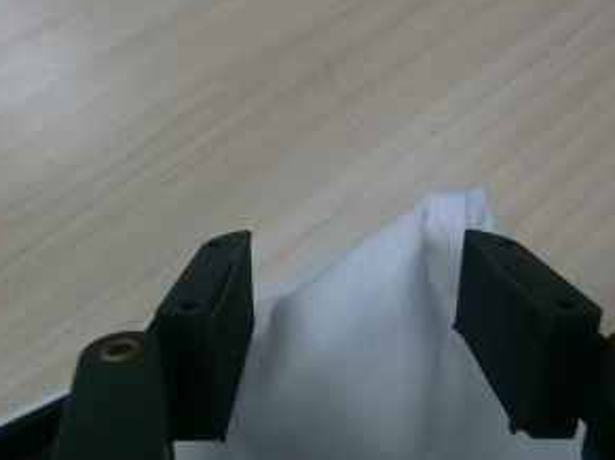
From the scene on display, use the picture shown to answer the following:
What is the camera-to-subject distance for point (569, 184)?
0.495 ft

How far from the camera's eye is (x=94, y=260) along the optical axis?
5.85 inches

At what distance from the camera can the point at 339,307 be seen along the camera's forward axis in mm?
118

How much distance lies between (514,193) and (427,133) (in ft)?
0.12

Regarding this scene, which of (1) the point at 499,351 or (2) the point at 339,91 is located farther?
(2) the point at 339,91

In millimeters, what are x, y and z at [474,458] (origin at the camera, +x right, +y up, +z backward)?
(37, -51, -101)

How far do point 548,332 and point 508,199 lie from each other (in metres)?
0.09

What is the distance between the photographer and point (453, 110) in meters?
0.16

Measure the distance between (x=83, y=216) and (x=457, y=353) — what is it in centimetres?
12.5

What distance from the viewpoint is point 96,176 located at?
0.16 m

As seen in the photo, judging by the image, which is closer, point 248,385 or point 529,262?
point 529,262

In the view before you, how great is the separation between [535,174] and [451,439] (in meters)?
0.09

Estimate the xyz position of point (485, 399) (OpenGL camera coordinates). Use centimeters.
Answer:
(4.2, -4.0, -10.7)

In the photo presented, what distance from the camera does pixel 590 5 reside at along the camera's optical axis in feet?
0.59

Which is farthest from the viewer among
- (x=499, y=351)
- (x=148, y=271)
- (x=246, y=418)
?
(x=148, y=271)

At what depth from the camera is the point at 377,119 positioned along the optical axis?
16.4 centimetres

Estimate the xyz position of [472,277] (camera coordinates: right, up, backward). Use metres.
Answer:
(0.033, -0.010, -0.091)

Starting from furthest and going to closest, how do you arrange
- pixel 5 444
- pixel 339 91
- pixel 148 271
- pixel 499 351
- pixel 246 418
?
1. pixel 339 91
2. pixel 148 271
3. pixel 246 418
4. pixel 499 351
5. pixel 5 444

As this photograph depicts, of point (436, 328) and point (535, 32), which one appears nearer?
point (436, 328)

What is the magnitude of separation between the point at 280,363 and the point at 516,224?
89 millimetres

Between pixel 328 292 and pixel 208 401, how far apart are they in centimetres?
5.4

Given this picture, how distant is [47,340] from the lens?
140mm

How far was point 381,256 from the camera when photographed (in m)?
0.13
